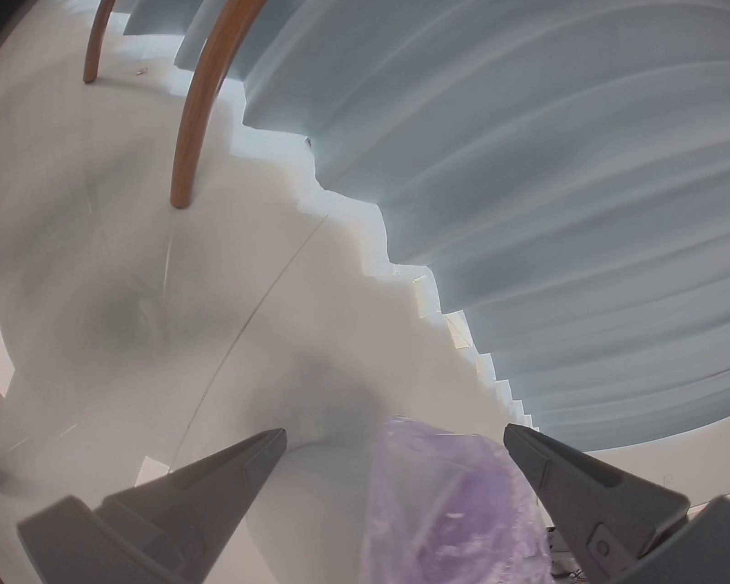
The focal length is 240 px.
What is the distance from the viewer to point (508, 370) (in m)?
0.69

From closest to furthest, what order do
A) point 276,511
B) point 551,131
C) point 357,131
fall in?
point 276,511, point 551,131, point 357,131

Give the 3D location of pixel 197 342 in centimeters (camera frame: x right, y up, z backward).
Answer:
(-19.3, -5.4, -23.6)

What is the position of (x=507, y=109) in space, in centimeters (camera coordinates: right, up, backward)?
(20.9, 29.2, -27.6)

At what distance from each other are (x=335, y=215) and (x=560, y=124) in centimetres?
41.4

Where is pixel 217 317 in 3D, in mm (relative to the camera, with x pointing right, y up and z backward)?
(-179, -27, -262)

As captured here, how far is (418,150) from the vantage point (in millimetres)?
370

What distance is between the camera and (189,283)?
25.0cm

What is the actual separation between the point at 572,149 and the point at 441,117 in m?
0.21

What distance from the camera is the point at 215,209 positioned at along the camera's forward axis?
302mm

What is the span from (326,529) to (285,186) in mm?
540

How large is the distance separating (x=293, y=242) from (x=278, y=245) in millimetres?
29

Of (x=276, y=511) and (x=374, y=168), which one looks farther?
(x=374, y=168)

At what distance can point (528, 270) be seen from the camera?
1.417 feet

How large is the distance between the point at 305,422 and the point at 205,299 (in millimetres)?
202

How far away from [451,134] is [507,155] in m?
0.10

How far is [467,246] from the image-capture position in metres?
0.50

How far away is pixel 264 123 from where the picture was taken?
37.3cm

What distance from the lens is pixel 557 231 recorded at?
375 mm

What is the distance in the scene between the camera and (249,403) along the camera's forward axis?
25.0cm

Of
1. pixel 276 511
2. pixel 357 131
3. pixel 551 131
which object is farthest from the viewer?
pixel 357 131

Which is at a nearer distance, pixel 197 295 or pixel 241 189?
pixel 197 295
